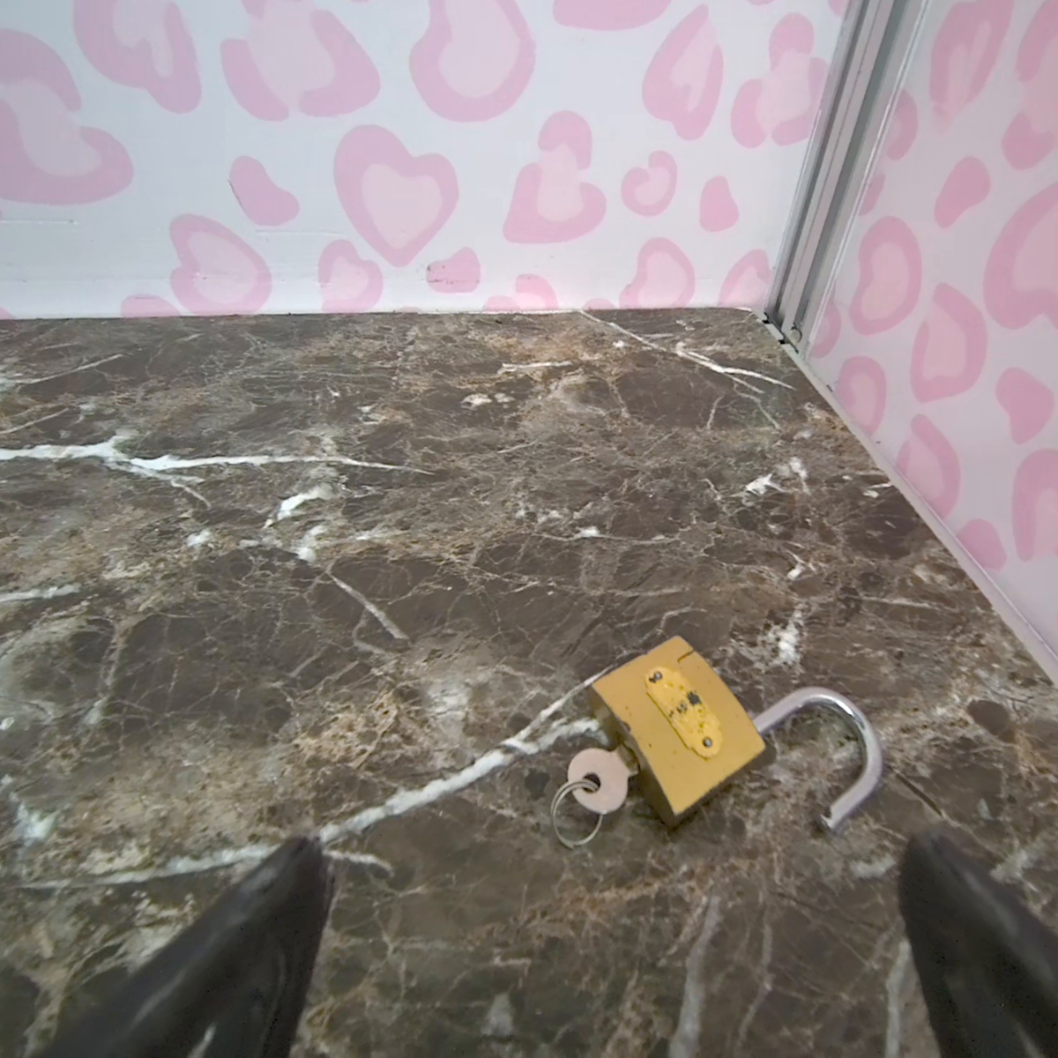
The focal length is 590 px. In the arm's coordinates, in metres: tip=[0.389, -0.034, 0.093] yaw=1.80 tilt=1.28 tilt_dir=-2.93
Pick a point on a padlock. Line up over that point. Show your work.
Padlock: at (675, 728)
Where the gripper would land: (579, 999)
Offset right in the image: about 0.028 m
Offset up in the image: about 0.063 m
Image right, in the arm's axes = (cos(yaw), sin(yaw)) = (cos(1.80), sin(1.80)) = (-0.227, 0.974)
Image up, in the arm's axes = (-sin(yaw), cos(yaw)) = (-0.974, -0.227)
Move = offset right * image right + offset up * image up = 0.028 * (-0.227, 0.974) + 0.063 * (-0.974, -0.227) = (-0.068, 0.013) m
Target = tip + move = (0.389, -0.034) + (-0.068, 0.013) = (0.321, -0.021) m
Length of the move = sqrt((-0.068)^2 + 0.013^2) = 0.069 m
Lined up before moving (within 0.02 m)? 0.069 >= 0.02, so no
